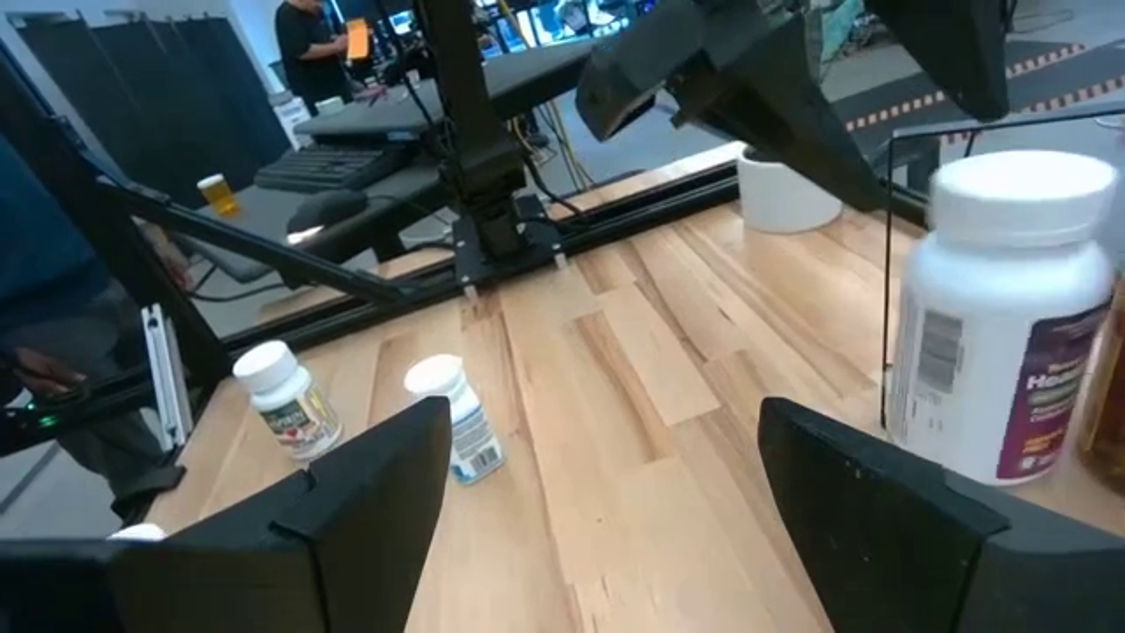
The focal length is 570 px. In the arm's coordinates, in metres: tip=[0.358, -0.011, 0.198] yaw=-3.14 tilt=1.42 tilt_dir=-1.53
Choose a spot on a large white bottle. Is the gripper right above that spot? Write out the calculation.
Large white bottle: pixel (994, 317)
Going straight down, the gripper lands: below the image
Error right in the image ~ 0.128 m
Error up in the image ~ 0.086 m
Image right, in the arm's axes = (cos(yaw), sin(yaw)) = (cos(-3.14), sin(-3.14)) = (-1.000, -0.002)
Image up, in the arm's axes = (-sin(yaw), cos(yaw)) = (0.002, -1.000)
Move = error right * image right + error up * image up = 0.128 * (-1.000, -0.002) + 0.086 * (0.002, -1.000) = (-0.128, -0.086) m
New position = tip + move = (0.358, -0.011) + (-0.128, -0.086) = (0.230, -0.097) m
Length of the move = sqrt((-0.128)**2 + (-0.086)**2) = 0.154 m
Lined up (within 0.02 m)? 0.154 >= 0.02, so no
